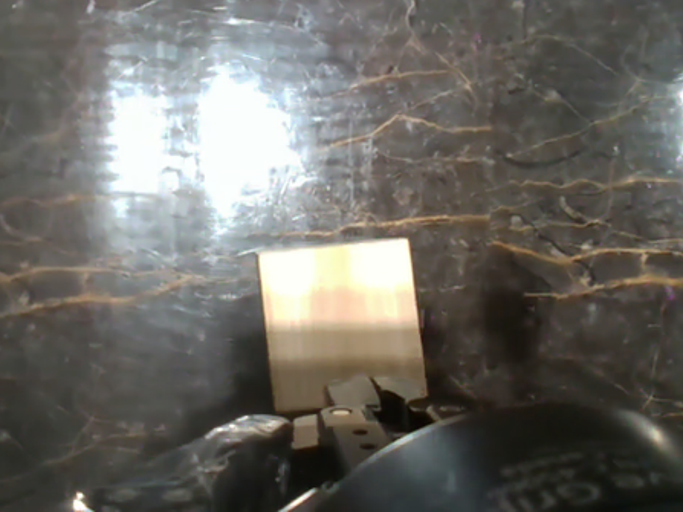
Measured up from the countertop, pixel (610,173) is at 0.0 cm.
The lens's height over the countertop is 31.9 cm.
